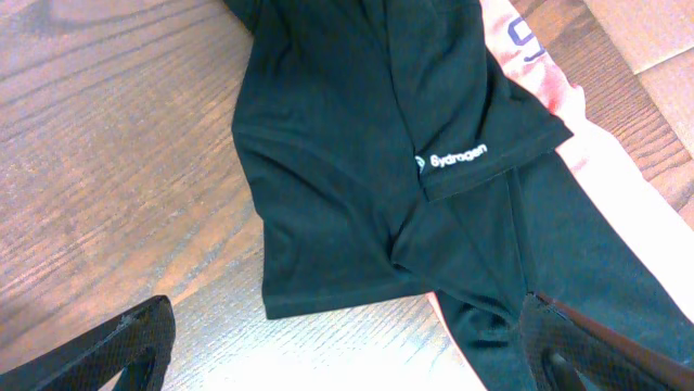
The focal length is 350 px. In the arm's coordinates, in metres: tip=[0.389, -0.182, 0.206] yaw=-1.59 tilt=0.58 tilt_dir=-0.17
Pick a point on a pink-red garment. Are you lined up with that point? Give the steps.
Pink-red garment: pixel (656, 234)
Where the gripper would land: (320, 269)
Error right in the picture ≈ 0.320 m
Error up in the picture ≈ 0.033 m
Picture right, in the arm's axes = (cos(yaw), sin(yaw)) = (cos(-1.59), sin(-1.59)) = (-0.019, -1.000)
Picture up, in the arm's axes = (-sin(yaw), cos(yaw)) = (1.000, -0.019)
Move = error right × picture right + error up × picture up = 0.320 × (-0.019, -1.000) + 0.033 × (1.000, -0.019) = (0.027, -0.321) m
Target = tip + move = (0.389, -0.182) + (0.027, -0.321) = (0.416, -0.503) m
Length of the move = √(0.027² + (-0.321)²) = 0.322 m
Lined up (within 0.02 m)? 0.322 ≥ 0.02, so no
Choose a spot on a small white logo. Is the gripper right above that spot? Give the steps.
Small white logo: pixel (453, 158)
Where the gripper would land: (320, 269)
Error right in the picture ≈ 0.112 m
Error up in the picture ≈ 0.095 m
Picture right, in the arm's axes = (cos(yaw), sin(yaw)) = (cos(-1.59), sin(-1.59)) = (-0.019, -1.000)
Picture up, in the arm's axes = (-sin(yaw), cos(yaw)) = (1.000, -0.019)
Move = error right × picture right + error up × picture up = 0.112 × (-0.019, -1.000) + 0.095 × (1.000, -0.019) = (0.093, -0.114) m
Target = tip + move = (0.389, -0.182) + (0.093, -0.114) = (0.482, -0.296) m
Length of the move = √(0.093² + (-0.114)²) = 0.147 m
Lined up (within 0.02 m)? 0.147 ≥ 0.02, so no
